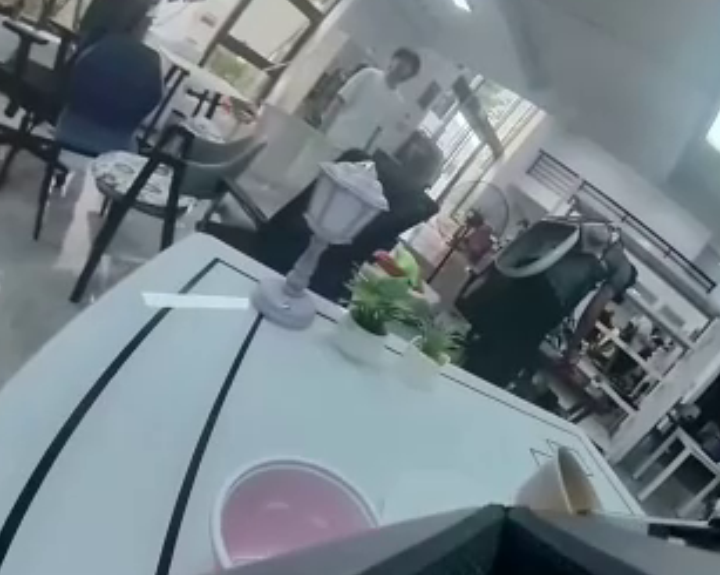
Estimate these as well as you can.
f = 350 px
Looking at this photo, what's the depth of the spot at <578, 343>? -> 67 in.
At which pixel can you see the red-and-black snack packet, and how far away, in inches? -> Not in frame.
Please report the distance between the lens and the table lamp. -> 17 in.
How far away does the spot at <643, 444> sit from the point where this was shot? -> 108 in.
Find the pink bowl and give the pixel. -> <294, 510>
